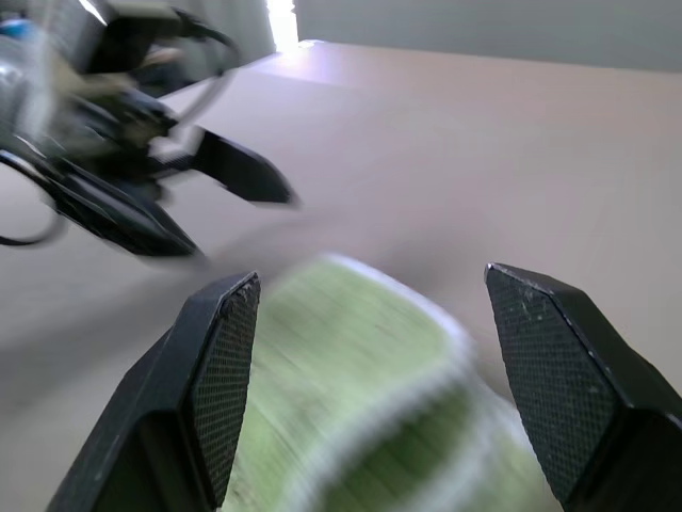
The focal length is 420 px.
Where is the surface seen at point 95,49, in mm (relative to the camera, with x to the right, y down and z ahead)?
(-111, -95, 193)

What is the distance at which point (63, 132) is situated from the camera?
0.675ft

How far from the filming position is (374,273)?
266mm

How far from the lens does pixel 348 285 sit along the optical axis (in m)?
0.26

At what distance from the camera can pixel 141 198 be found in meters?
0.19

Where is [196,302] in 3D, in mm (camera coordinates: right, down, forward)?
(-25, 8, 76)

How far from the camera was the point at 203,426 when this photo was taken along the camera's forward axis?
6.3 centimetres

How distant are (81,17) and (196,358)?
194 millimetres

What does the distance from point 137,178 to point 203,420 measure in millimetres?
204

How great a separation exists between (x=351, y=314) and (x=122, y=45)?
0.588ft

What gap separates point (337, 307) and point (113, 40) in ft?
0.58

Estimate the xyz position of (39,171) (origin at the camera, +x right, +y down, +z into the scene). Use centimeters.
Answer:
(-14.1, -4.0, 20.0)

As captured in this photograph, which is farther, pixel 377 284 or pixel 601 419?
pixel 377 284

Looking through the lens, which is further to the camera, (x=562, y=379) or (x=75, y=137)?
(x=75, y=137)

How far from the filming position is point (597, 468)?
6.2 cm

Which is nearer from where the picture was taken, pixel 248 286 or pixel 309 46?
pixel 248 286

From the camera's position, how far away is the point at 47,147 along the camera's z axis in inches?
8.02

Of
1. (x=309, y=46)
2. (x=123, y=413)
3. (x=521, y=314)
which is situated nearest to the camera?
(x=123, y=413)

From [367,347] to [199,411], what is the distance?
16.4cm

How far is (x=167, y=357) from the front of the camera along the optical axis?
0.07 metres

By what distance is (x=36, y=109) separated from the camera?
208 mm

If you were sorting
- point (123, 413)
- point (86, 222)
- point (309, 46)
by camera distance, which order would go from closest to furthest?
point (123, 413) < point (86, 222) < point (309, 46)

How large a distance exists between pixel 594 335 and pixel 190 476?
6.7 centimetres
